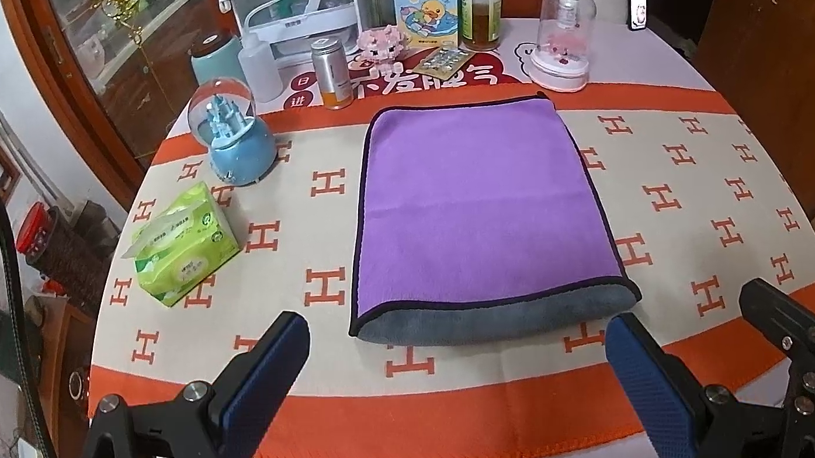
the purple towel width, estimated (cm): 29.2
